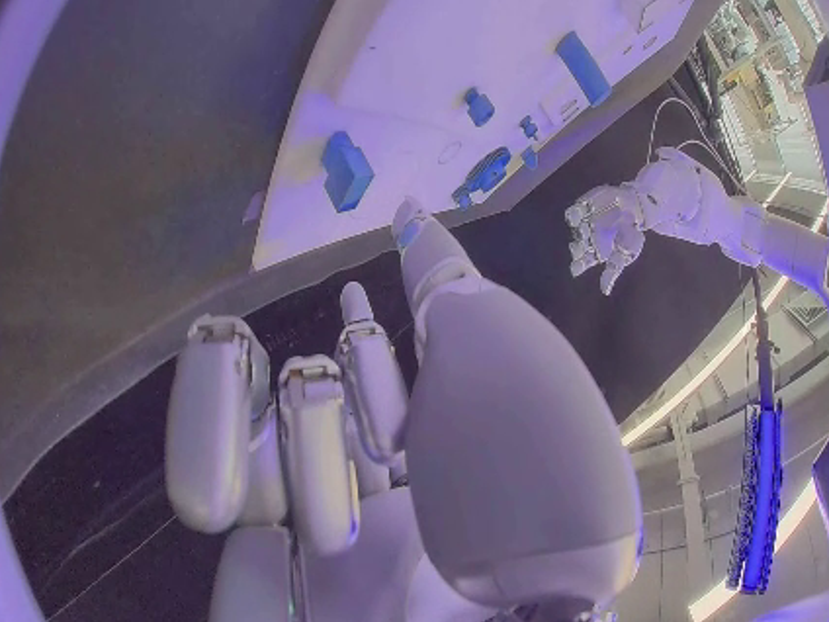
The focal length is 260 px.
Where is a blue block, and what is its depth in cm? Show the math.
Position in the image: (347, 167)
Edge pixels: (329, 140), (358, 199)
Apparent size = sqrt((358 - 329)^2 + (199 - 140)^2) = 66 px
Real size: about 2.8 cm
Distance = focal length * real size / apparent size = 260 * 2.8 / 66 = 11.0 cm
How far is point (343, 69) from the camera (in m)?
0.070
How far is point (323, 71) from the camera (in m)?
0.073
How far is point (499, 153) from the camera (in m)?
0.259
